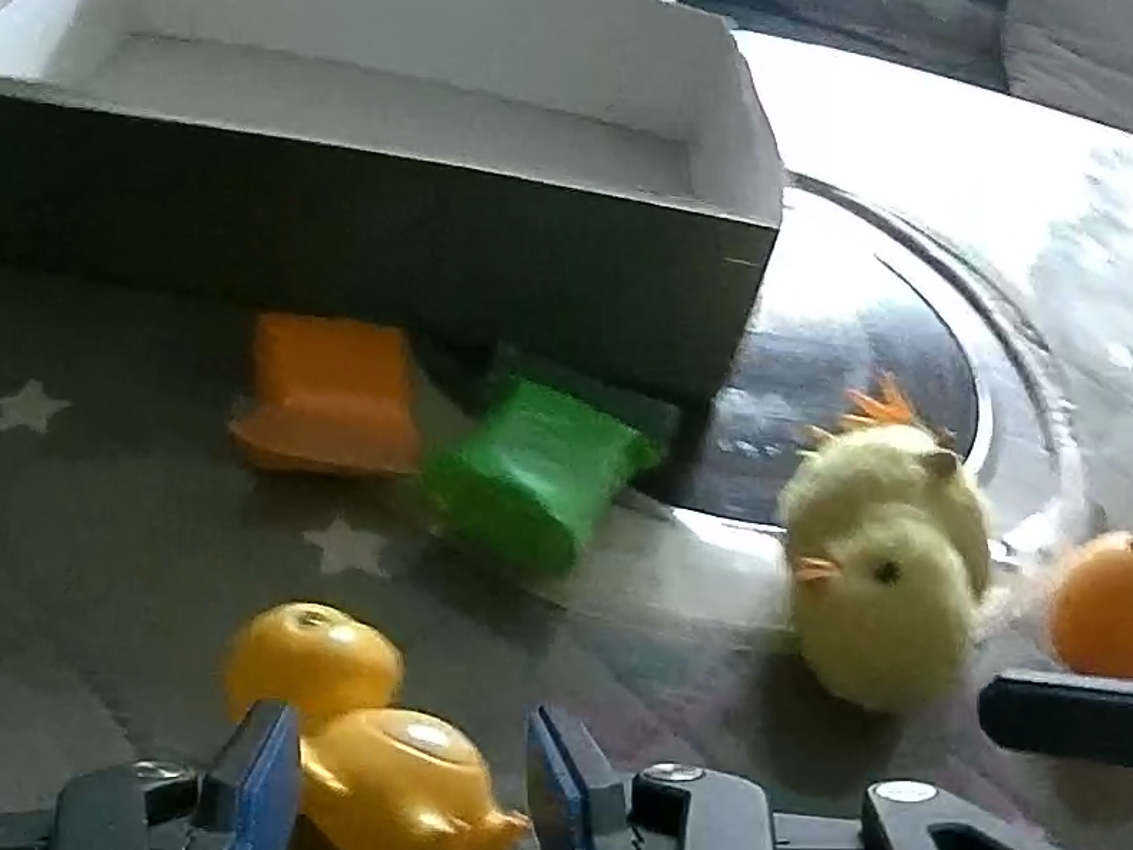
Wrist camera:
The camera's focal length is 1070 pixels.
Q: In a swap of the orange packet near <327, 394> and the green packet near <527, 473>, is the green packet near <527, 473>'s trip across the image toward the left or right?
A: left
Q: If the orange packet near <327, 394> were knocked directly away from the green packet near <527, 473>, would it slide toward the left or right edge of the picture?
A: left
